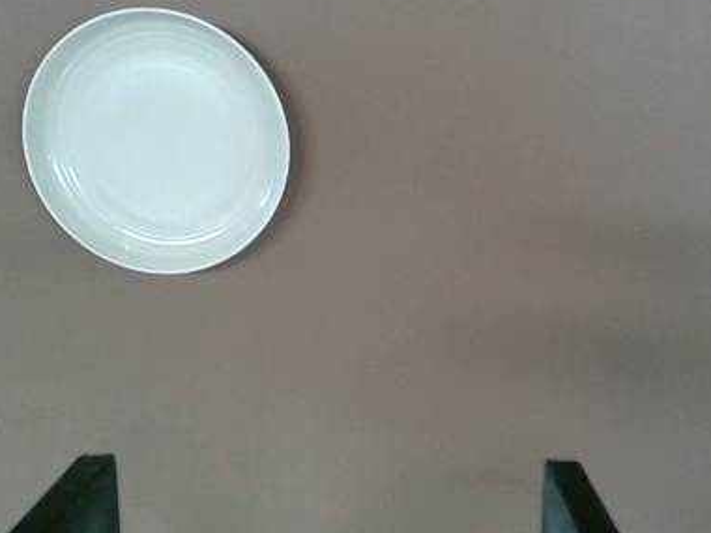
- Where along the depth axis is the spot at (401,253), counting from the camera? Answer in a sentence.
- It's 22.6 in away.
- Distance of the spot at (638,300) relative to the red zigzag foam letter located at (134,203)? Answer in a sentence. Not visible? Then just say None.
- None
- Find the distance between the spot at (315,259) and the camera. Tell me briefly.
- 22.9 in.
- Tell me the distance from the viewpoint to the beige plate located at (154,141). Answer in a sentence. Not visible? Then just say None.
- It's roughly 21.8 in from the lens.
